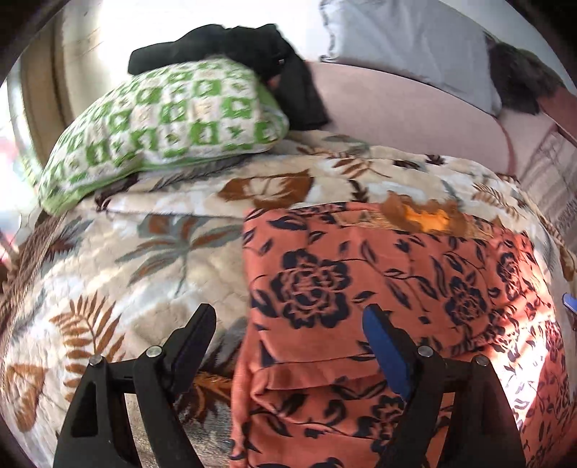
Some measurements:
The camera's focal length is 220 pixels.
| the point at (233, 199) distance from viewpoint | 26 centimeters |
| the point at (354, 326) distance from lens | 16 centimeters |
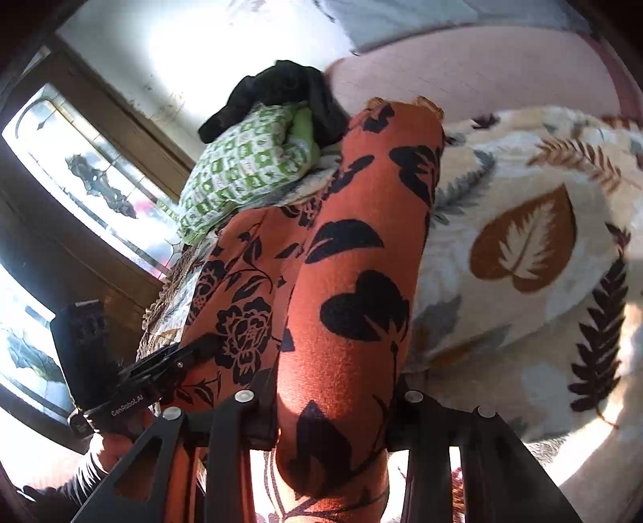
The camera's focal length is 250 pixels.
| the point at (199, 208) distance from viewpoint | 56 centimeters |
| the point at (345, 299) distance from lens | 7 centimeters |
